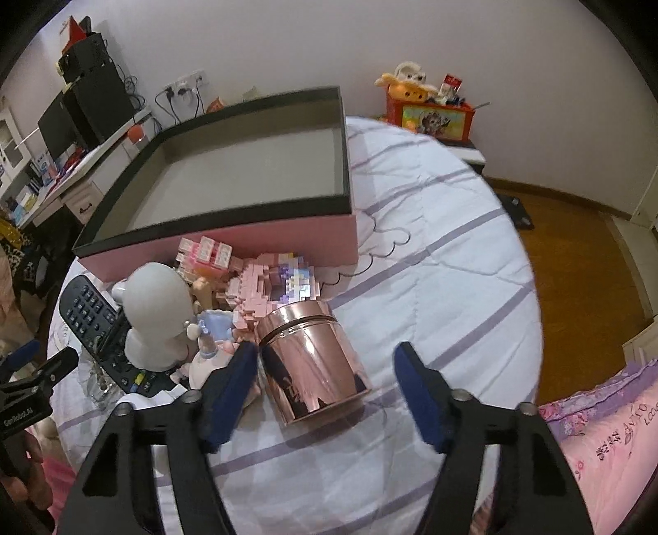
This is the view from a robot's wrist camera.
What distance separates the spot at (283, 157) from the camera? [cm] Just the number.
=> 25.8
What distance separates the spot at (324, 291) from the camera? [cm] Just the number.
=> 16.7
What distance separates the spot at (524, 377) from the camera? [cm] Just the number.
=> 11.5
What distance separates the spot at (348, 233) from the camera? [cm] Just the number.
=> 14.9
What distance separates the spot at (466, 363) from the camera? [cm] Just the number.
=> 12.7
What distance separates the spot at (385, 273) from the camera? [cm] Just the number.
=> 16.6
